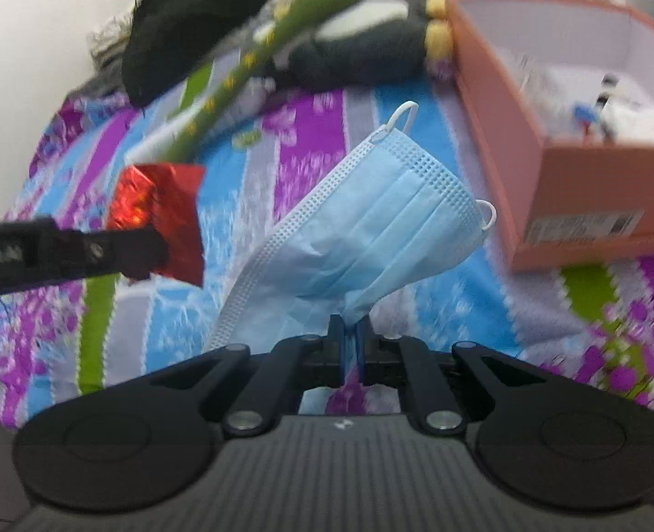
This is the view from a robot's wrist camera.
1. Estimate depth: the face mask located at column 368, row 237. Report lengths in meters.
0.133 meters
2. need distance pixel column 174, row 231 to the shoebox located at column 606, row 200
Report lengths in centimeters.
24.0 centimeters
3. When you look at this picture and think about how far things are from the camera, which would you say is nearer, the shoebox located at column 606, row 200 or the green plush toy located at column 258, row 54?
the shoebox
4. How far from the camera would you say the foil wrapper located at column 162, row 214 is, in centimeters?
14.9 centimeters
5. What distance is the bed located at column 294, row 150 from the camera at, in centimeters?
36.6 centimeters
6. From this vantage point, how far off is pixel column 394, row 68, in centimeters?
33.5 centimeters
